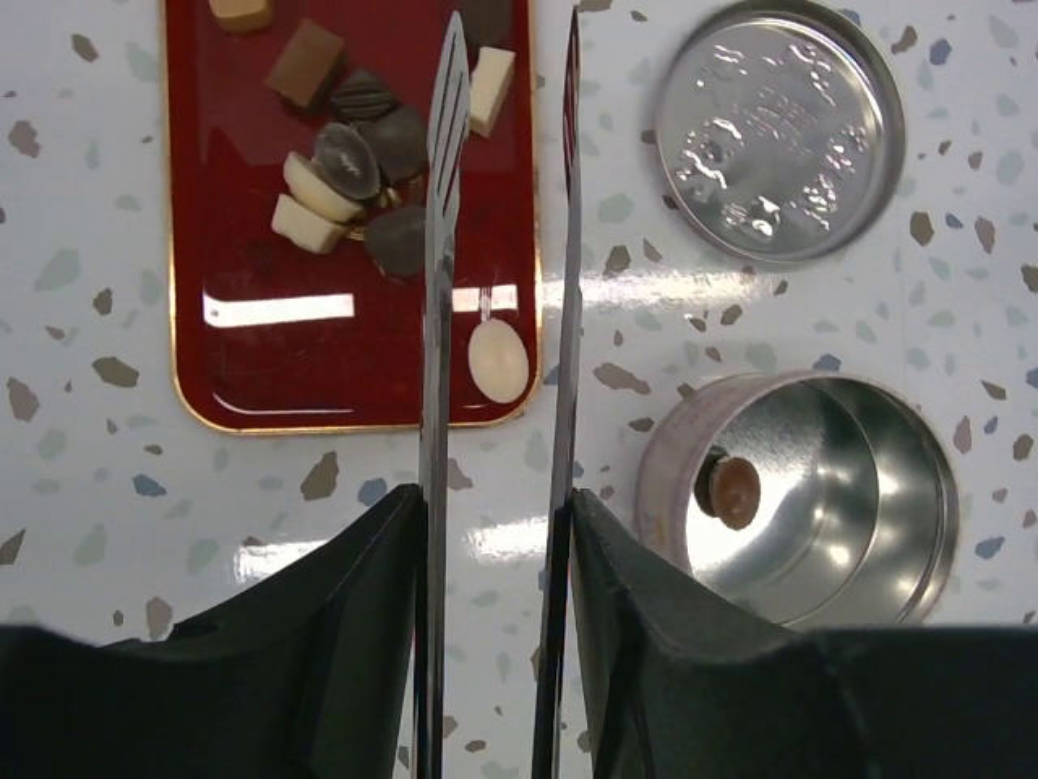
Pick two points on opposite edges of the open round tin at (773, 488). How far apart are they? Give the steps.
True size ≈ 14.5 cm
Opposite edges: (646, 452), (954, 541)
Size in pixels = √((954 − 646)² + (541 − 452)²) = 321 px
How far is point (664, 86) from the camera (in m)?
0.322
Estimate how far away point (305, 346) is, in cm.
30.4
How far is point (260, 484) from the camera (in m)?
0.304
